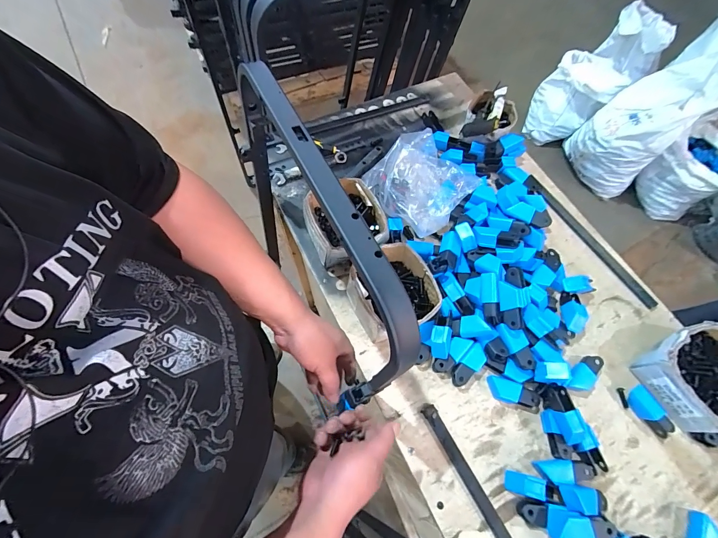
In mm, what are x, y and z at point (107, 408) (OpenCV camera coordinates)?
(-159, 88, 208)

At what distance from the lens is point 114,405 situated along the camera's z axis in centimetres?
21.2

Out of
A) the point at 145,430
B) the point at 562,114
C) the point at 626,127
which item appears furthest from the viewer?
the point at 562,114

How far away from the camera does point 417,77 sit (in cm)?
99.3

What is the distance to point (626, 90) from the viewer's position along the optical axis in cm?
165.1

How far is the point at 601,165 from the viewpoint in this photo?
167.5 centimetres

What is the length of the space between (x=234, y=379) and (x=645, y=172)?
2.154 metres

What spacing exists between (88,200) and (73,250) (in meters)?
0.043

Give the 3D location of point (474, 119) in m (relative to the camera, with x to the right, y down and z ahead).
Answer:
(0.262, -0.339, 0.746)

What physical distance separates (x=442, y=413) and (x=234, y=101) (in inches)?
74.14

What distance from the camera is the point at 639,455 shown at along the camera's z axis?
22.42 inches

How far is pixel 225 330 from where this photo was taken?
0.309m

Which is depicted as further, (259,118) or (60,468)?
(259,118)

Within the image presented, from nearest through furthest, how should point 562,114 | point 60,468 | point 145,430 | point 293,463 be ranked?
point 60,468 → point 145,430 → point 293,463 → point 562,114

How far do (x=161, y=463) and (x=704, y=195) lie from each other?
2385 mm

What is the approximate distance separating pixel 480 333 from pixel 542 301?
0.134 metres

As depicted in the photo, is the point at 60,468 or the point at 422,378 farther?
the point at 422,378

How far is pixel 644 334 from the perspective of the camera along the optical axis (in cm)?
65.7

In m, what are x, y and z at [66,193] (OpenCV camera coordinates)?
(-0.179, -0.046, 0.202)

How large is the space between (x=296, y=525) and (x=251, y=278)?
0.852 ft

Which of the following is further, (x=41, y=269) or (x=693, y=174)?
(x=693, y=174)

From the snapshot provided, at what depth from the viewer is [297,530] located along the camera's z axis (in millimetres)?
322

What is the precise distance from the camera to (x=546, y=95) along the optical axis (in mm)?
1806
